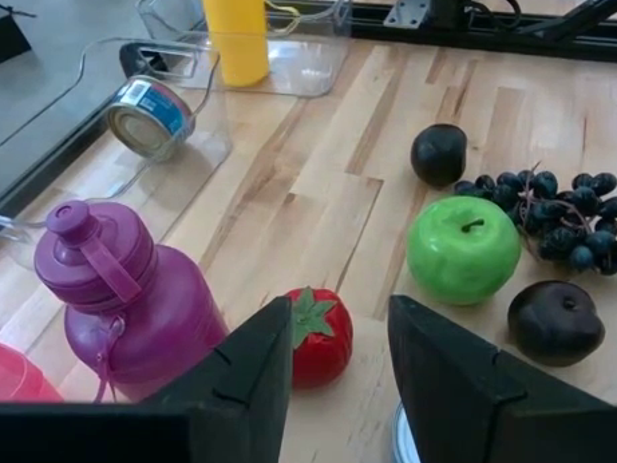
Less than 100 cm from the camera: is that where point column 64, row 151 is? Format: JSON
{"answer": true}
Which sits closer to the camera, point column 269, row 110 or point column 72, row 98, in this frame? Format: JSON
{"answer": "point column 269, row 110"}
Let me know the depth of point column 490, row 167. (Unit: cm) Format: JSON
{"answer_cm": 44.2}
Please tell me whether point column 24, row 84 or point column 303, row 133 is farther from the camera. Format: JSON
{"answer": "point column 24, row 84"}
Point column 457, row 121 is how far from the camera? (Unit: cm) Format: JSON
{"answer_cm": 49.6}
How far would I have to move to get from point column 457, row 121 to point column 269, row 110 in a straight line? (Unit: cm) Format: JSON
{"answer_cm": 22.5}
